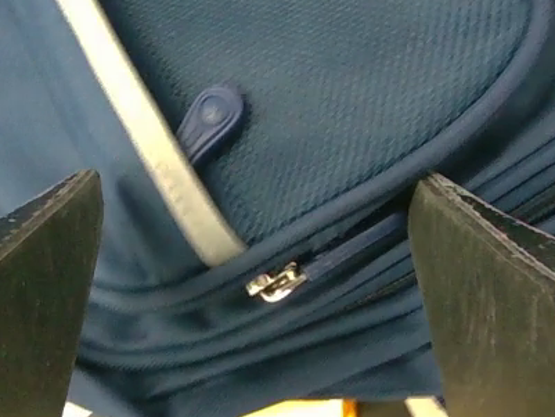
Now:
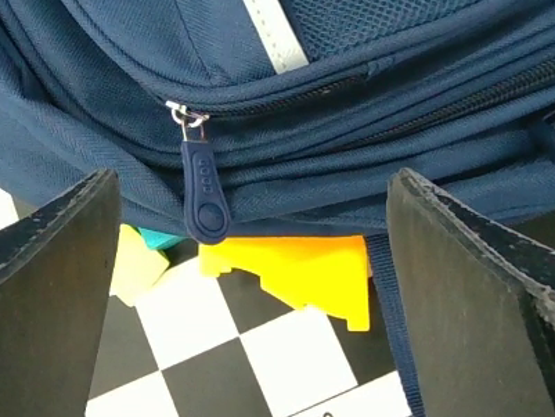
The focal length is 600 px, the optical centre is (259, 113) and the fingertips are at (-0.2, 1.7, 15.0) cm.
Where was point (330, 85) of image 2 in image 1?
[271, 271]
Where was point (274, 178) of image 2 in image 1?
[247, 365]
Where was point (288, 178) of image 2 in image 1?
[264, 362]
